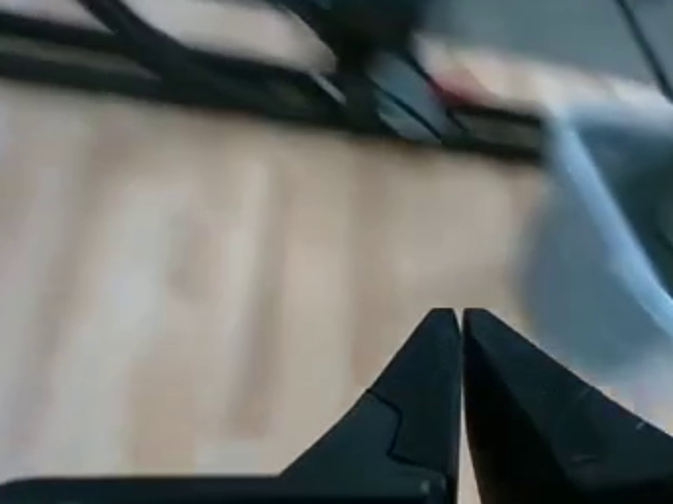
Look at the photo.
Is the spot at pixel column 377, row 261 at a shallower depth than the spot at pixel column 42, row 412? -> no
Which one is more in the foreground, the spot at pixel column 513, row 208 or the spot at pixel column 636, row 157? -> spot at pixel column 636, row 157
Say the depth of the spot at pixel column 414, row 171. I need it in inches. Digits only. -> 22.1
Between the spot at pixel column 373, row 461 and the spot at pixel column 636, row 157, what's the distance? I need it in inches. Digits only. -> 16.3
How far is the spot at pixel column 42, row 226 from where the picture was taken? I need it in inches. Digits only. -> 18.0
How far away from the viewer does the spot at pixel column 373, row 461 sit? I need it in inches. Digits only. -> 2.4
